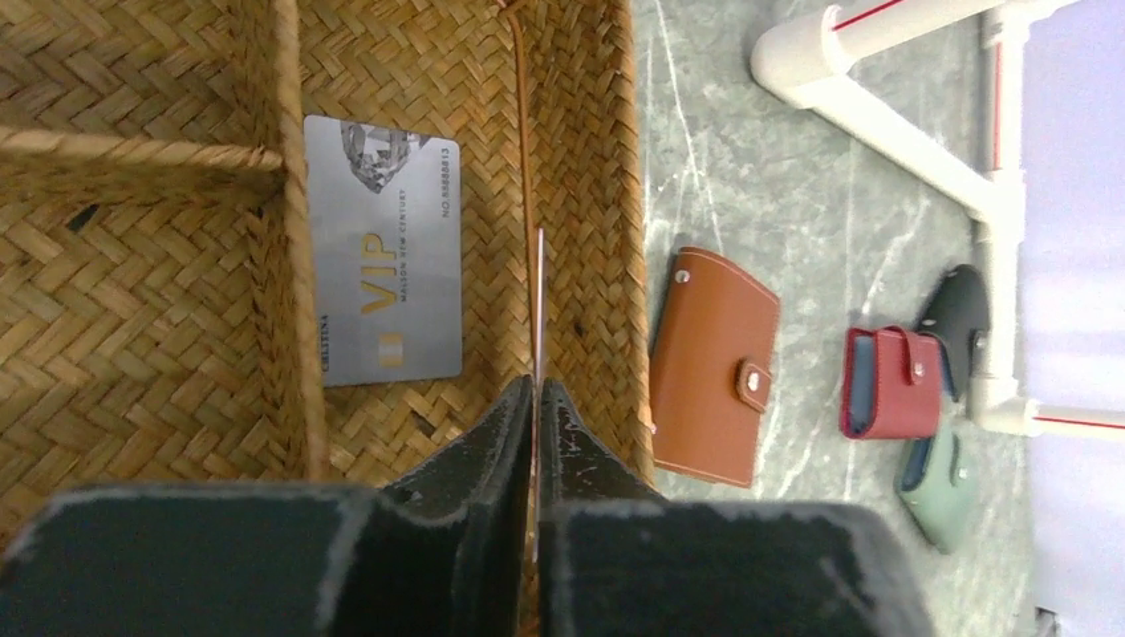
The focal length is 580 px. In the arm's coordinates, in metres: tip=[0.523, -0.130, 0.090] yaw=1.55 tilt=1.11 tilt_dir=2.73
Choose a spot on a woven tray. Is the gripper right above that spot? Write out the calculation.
Woven tray: pixel (162, 361)
Where the gripper would land: (431, 383)
Offset right in the image ~ -0.079 m
Offset up in the image ~ 0.005 m
Image right, in the arm's axes = (cos(yaw), sin(yaw)) = (cos(1.55), sin(1.55)) = (0.021, 1.000)
Image up, in the arm's axes = (-sin(yaw), cos(yaw)) = (-1.000, 0.021)
Move = offset right * image right + offset up * image up = -0.079 * (0.021, 1.000) + 0.005 * (-1.000, 0.021) = (-0.007, -0.079) m
New position = tip + move = (0.523, -0.130) + (-0.007, -0.079) = (0.516, -0.209) m
Length of the move = sqrt((-0.007)**2 + (-0.079)**2) = 0.079 m
Lined up (within 0.02 m)? 0.079 >= 0.02, so no
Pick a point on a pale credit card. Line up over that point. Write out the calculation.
Pale credit card: pixel (385, 173)
Where the gripper would land: (431, 383)
Offset right in the image ~ -0.021 m
Offset up in the image ~ 0.070 m
Image right, in the arm's axes = (cos(yaw), sin(yaw)) = (cos(1.55), sin(1.55)) = (0.021, 1.000)
Image up, in the arm's axes = (-sin(yaw), cos(yaw)) = (-1.000, 0.021)
Move = offset right * image right + offset up * image up = -0.021 * (0.021, 1.000) + 0.070 * (-1.000, 0.021) = (-0.070, -0.020) m
New position = tip + move = (0.523, -0.130) + (-0.070, -0.020) = (0.453, -0.150) m
Length of the move = sqrt((-0.070)**2 + (-0.020)**2) = 0.073 m
Lined up to begin with (within 0.02 m)? 0.073 >= 0.02, so no
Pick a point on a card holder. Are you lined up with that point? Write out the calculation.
Card holder: pixel (892, 358)
Where the gripper would land: (431, 383)
Offset right in the image ~ 0.322 m
Offset up in the image ~ 0.016 m
Image right, in the arm's axes = (cos(yaw), sin(yaw)) = (cos(1.55), sin(1.55)) = (0.021, 1.000)
Image up, in the arm's axes = (-sin(yaw), cos(yaw)) = (-1.000, 0.021)
Move = offset right * image right + offset up * image up = 0.322 * (0.021, 1.000) + 0.016 * (-1.000, 0.021) = (-0.009, 0.322) m
New position = tip + move = (0.523, -0.130) + (-0.009, 0.322) = (0.514, 0.192) m
Length of the move = sqrt((-0.009)**2 + 0.322**2) = 0.322 m
Lined up (within 0.02 m)? 0.322 >= 0.02, so no
